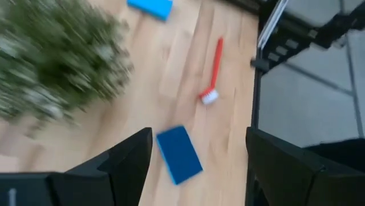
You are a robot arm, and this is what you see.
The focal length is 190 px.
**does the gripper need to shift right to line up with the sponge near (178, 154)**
Nope

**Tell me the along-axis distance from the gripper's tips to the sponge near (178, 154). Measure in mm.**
It's 217 mm.

